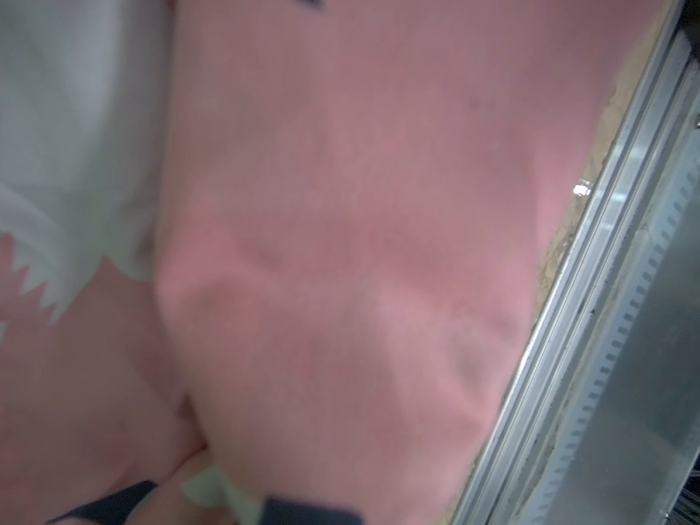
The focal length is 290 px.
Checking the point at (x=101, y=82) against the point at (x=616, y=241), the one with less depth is the point at (x=101, y=82).
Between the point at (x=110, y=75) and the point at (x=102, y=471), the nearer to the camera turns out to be the point at (x=110, y=75).
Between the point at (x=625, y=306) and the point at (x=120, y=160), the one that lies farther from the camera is the point at (x=625, y=306).
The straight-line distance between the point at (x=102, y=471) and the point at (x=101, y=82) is 10.3 cm.
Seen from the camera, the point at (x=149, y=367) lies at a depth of 8.5 cm.
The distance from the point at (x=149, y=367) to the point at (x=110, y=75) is 7.4 cm.
